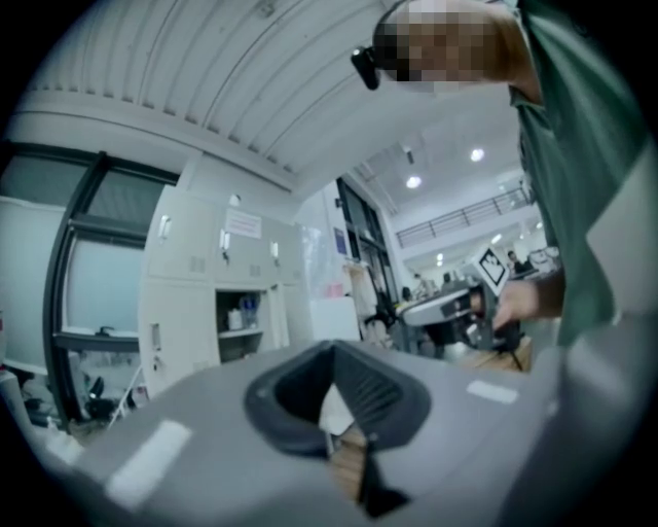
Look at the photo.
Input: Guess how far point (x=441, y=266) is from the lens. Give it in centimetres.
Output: Estimated at 517.1 centimetres.
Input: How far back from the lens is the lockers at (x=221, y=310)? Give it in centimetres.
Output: About 83.3 centimetres from the camera.
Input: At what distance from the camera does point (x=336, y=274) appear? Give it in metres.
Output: 1.679 metres.
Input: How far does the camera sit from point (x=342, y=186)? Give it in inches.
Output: 167.5 inches, roughly.
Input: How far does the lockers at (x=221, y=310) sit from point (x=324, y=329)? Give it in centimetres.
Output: approx 68.8 centimetres
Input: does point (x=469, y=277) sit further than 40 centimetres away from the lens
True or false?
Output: False.
